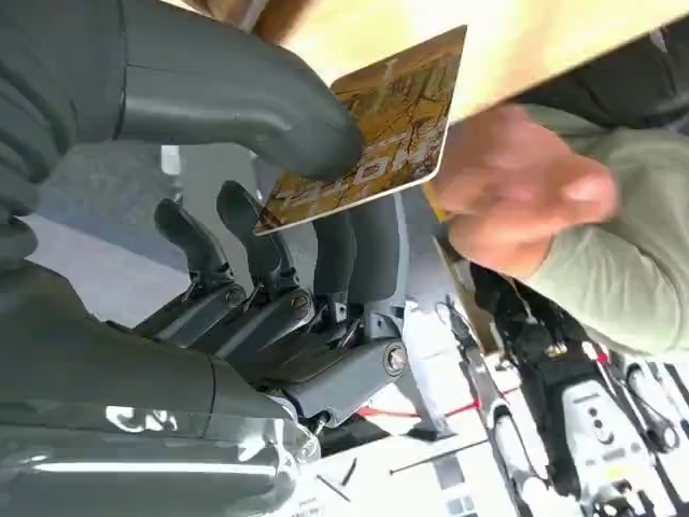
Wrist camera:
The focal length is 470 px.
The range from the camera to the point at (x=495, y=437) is 167.1 cm.
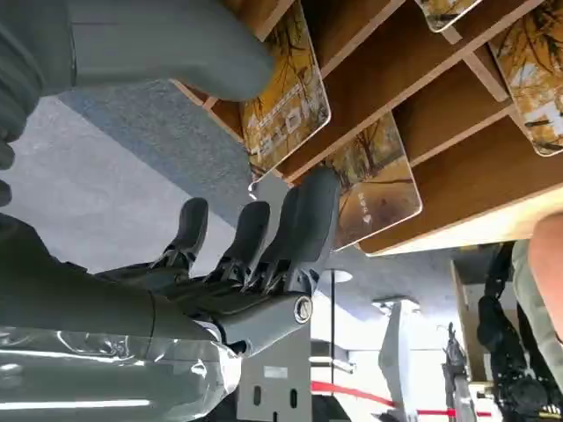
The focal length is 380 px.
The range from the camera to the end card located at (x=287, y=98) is 15.7 cm.
